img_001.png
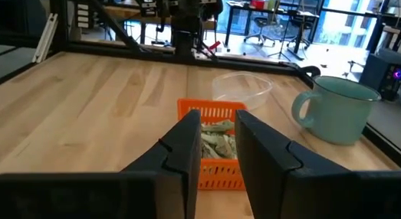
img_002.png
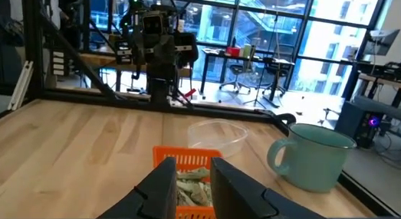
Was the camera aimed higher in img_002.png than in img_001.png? Yes.
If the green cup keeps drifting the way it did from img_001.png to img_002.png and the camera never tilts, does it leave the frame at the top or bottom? Bottom.
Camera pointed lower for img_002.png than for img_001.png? No.
